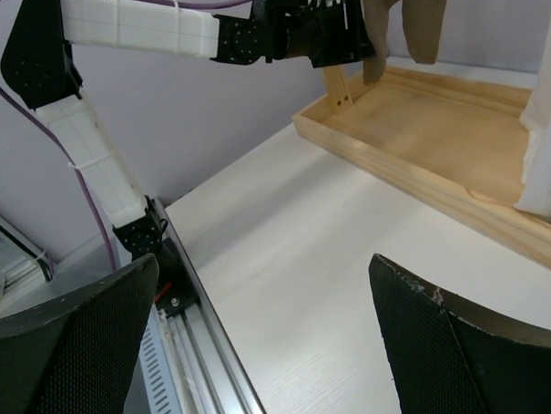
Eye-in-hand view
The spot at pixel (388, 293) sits 13 cm from the camera.
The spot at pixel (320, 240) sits 56 cm from the camera.
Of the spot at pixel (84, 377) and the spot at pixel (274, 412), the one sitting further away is the spot at pixel (274, 412).
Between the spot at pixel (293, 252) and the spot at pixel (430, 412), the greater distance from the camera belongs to the spot at pixel (293, 252).
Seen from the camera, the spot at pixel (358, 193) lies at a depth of 60 cm.
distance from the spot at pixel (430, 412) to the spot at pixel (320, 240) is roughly 47 cm
